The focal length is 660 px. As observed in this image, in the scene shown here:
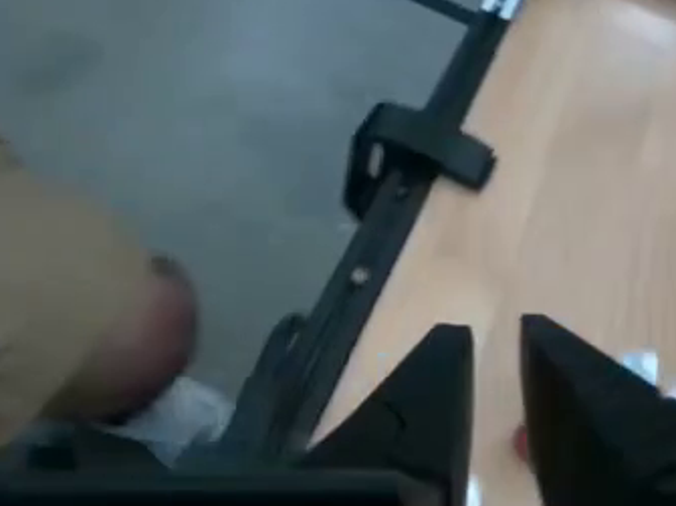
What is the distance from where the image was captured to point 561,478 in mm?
78

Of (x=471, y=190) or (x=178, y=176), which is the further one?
(x=178, y=176)

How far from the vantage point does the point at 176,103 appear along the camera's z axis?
1395 mm

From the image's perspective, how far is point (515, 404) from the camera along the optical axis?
9.35 inches

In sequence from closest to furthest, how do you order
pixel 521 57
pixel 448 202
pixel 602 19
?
pixel 448 202
pixel 521 57
pixel 602 19

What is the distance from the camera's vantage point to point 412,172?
292 millimetres

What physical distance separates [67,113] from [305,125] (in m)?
0.460

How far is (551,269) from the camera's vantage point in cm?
27.2

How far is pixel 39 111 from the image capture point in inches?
53.03

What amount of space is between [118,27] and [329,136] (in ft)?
1.779

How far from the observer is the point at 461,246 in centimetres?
27.3

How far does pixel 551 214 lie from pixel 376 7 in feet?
4.834

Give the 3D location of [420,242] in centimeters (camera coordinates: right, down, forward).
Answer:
(3.5, -0.4, 27.2)

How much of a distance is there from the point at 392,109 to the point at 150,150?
1.098 meters

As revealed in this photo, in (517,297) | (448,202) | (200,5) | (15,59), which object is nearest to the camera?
(517,297)

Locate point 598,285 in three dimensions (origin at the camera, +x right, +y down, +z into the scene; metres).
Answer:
(0.113, 0.014, 0.271)

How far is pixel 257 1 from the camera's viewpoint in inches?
62.92

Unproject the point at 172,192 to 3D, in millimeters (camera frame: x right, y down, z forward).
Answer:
(-302, -114, 1269)

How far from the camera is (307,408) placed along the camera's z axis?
228 mm

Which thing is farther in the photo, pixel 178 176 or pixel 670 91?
pixel 178 176

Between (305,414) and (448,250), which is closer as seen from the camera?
(305,414)

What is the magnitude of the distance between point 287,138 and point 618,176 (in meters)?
1.111

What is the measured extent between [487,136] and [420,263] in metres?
0.086
